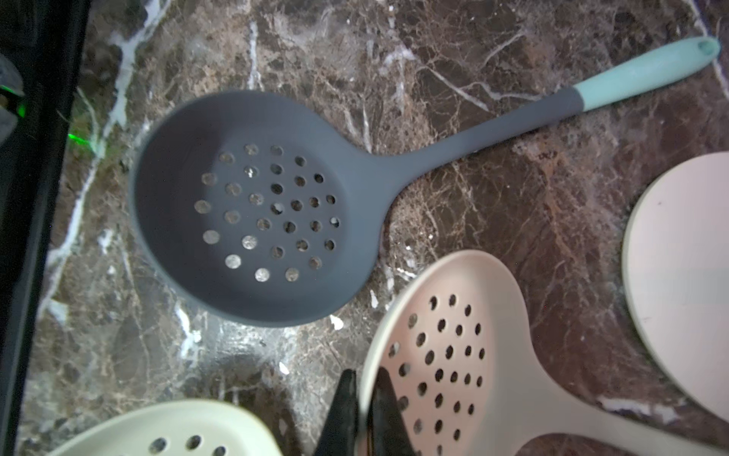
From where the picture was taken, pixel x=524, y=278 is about 14 cm away.
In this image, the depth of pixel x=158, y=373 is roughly 13 cm.
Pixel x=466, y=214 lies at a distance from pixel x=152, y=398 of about 19 cm.
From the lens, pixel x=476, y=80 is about 16 cm away.
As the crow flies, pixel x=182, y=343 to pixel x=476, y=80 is 22 cm.
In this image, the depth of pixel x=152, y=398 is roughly 13 cm.
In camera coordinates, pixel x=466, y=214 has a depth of 15 cm.
